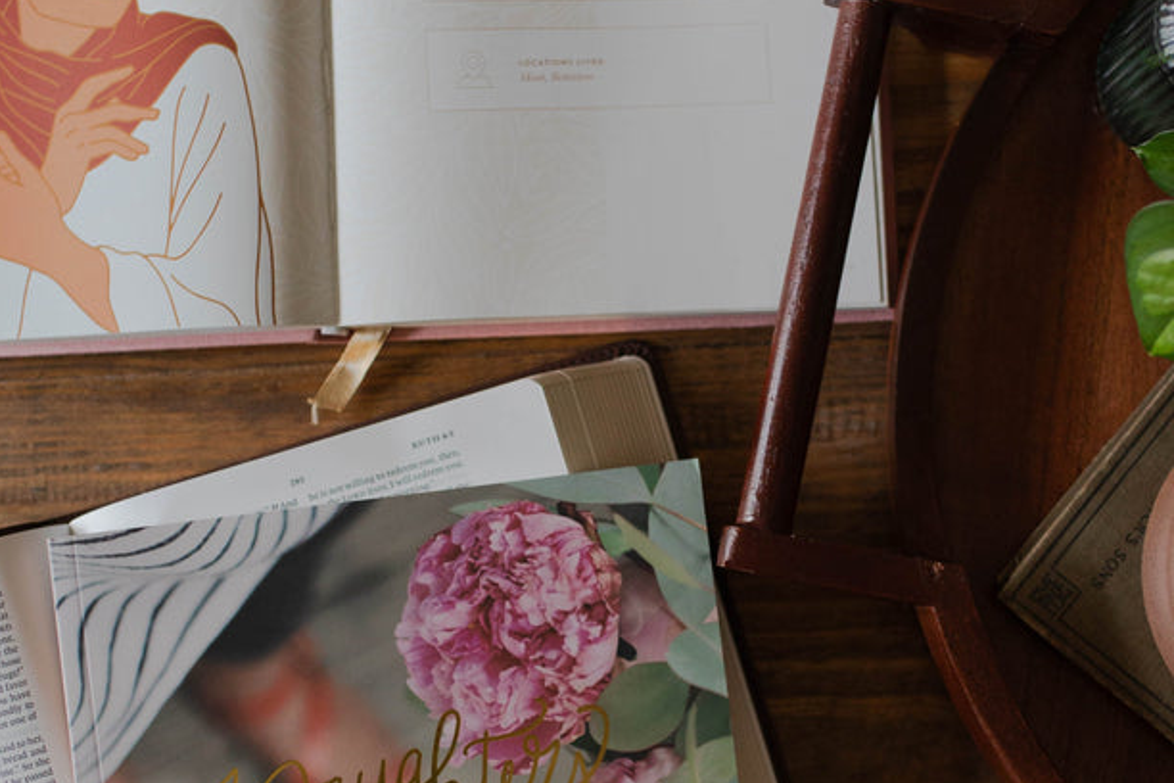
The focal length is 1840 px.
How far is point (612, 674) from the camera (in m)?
0.52
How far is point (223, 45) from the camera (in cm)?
53.1
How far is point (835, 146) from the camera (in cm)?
47.5
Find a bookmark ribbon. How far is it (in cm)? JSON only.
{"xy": [350, 371], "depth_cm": 54.2}
